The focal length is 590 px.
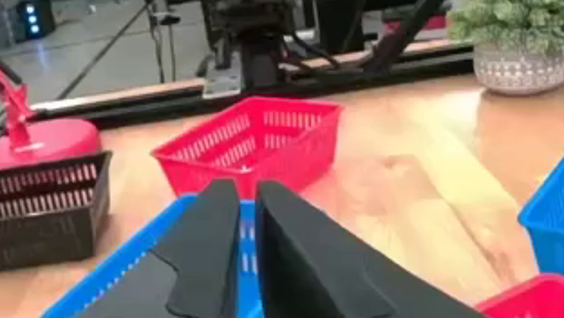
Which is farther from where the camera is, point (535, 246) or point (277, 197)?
point (535, 246)

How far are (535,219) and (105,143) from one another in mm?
502

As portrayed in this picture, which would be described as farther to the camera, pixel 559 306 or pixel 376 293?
pixel 559 306

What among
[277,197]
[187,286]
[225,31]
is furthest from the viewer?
[225,31]

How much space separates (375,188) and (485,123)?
16.2 centimetres

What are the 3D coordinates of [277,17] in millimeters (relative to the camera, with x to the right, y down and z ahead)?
(-7, -173, 711)

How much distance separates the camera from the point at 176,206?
1.398 feet

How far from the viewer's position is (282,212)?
9.1 cm

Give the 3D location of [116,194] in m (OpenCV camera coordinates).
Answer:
(-0.165, 0.035, 0.571)

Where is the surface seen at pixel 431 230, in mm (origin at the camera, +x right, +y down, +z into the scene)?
(104, 50, 448)

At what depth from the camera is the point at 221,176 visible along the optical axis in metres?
0.48

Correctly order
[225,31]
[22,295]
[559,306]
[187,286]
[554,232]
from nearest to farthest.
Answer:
[187,286], [559,306], [554,232], [22,295], [225,31]

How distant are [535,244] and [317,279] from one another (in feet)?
1.00

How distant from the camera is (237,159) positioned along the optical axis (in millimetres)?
598

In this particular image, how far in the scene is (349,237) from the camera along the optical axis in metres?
0.08

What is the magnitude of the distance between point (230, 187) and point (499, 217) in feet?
1.27

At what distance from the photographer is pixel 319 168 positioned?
0.54 meters

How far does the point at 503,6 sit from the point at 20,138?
543 mm

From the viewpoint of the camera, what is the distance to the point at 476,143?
57.1 centimetres

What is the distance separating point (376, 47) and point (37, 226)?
480 millimetres

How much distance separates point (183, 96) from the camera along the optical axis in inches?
31.05

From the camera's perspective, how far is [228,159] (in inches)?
23.15
